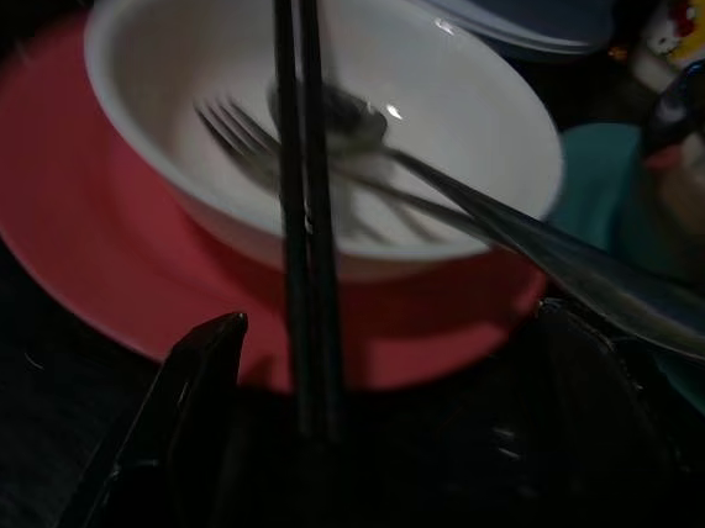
how far behind the spot at pixel (564, 412), depth-wise, is the spot at pixel (131, 52)? Answer: About 5.3 centimetres.
What's the depth to the spot at pixel (19, 386)? Answer: About 12.5 centimetres.
Of the spot at pixel (435, 98) and the spot at pixel (480, 429), is the latter farther from the camera? Answer: No.
Can you tell how far the spot at pixel (20, 220) is from the camera? Answer: About 13.2 centimetres.
Need depth of the spot at pixel (151, 28) from the camera. Answer: About 15.0 centimetres.
